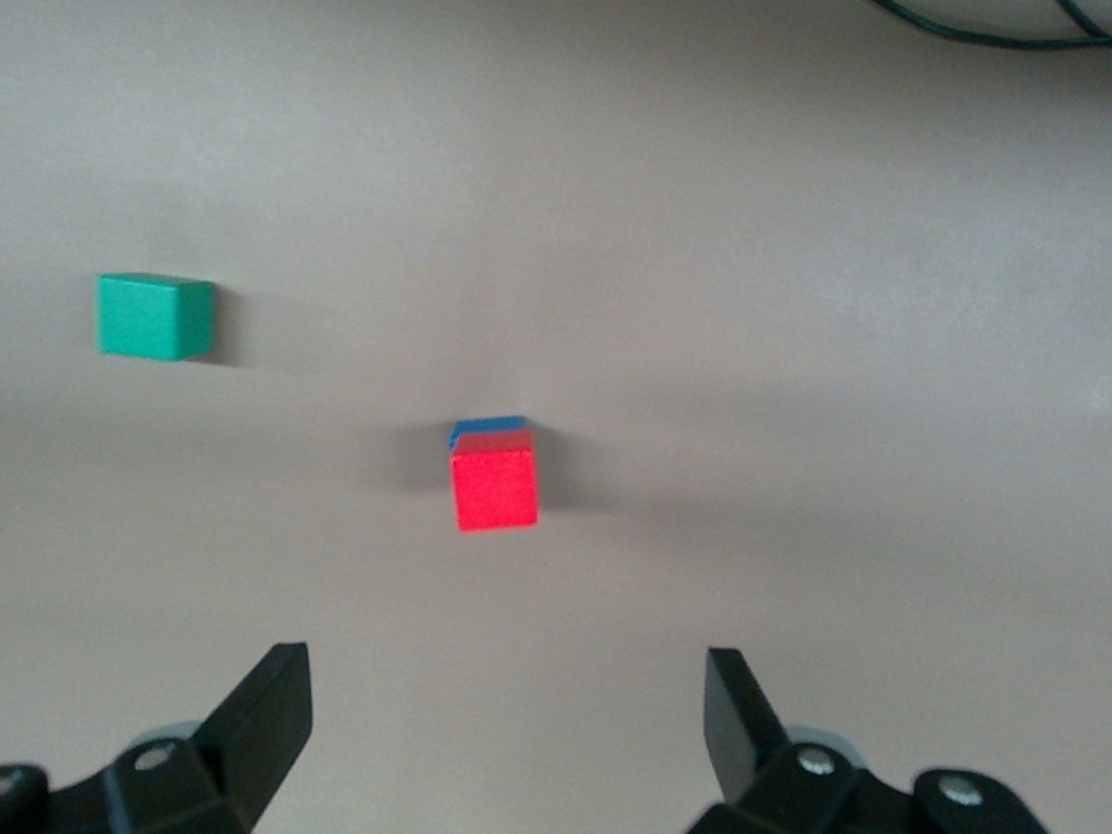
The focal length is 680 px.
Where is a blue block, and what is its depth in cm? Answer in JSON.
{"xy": [492, 424], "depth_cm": 47.0}
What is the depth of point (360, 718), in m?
0.54
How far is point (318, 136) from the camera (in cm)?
44.0
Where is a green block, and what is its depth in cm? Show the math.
Pixel: (157, 317)
Edges: (157, 275), (157, 358)
Size in pixels = 358 − 275 = 83 px
Actual size ≈ 5.2 cm
Distance = focal length × actual size / size in pixels = 680 × 5.2 / 83 = 42.6 cm
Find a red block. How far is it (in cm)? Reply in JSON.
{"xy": [492, 461], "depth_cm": 39.8}
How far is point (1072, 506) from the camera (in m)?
0.53
